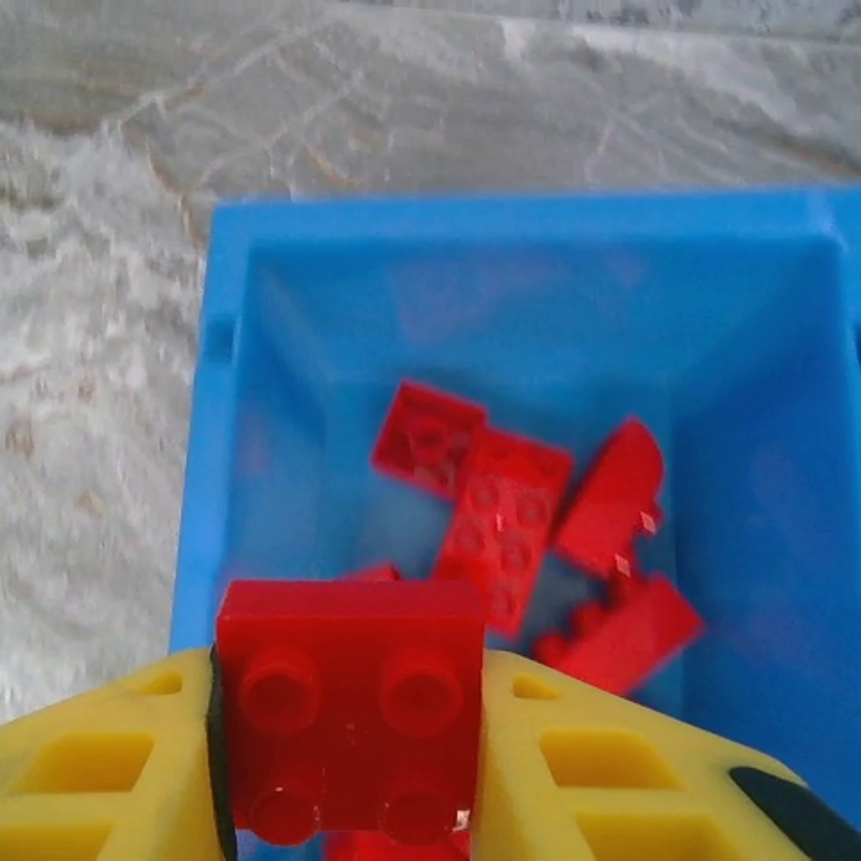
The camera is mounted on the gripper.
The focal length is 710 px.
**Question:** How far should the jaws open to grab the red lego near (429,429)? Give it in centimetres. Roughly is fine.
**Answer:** 3 cm

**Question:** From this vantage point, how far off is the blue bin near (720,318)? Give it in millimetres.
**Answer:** 192 mm

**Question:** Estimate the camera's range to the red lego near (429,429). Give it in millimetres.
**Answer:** 242 mm

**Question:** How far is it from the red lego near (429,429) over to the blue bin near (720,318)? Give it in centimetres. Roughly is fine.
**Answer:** 9 cm

